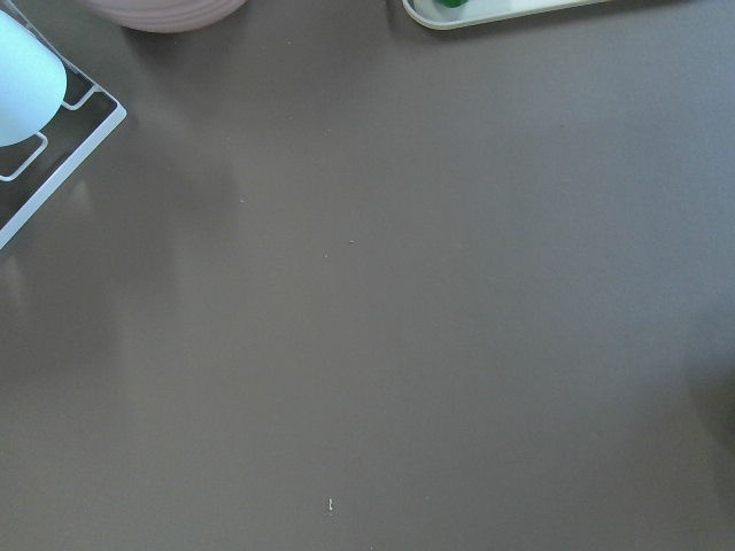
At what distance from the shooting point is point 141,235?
0.408 meters

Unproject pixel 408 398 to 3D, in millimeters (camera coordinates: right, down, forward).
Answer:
(30, 90, 397)

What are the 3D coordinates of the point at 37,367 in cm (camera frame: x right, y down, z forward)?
(-24.2, 6.5, 38.9)

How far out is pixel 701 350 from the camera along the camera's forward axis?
1.352 feet

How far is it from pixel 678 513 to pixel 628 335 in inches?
5.28

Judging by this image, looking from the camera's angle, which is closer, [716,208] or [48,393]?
[48,393]

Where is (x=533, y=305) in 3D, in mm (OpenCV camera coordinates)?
(128, 21, 412)

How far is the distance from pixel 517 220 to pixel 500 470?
0.190 meters

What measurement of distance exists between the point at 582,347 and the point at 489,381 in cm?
7.7

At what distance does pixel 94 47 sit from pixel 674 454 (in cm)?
55.2

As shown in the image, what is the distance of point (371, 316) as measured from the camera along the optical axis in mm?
406

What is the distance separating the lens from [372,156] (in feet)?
1.396

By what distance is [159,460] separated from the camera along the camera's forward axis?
383 mm

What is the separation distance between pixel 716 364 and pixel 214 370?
38.3 centimetres

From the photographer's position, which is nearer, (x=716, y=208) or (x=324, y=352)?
(x=324, y=352)

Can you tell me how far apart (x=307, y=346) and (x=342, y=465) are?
9.0 centimetres

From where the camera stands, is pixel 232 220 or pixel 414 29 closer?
pixel 232 220

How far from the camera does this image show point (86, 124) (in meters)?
0.413

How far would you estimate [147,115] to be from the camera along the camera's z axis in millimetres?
423

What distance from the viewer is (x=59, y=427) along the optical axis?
384 mm

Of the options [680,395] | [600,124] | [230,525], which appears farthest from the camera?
[600,124]

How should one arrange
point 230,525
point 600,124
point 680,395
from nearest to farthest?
point 230,525 < point 680,395 < point 600,124

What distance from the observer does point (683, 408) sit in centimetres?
40.5
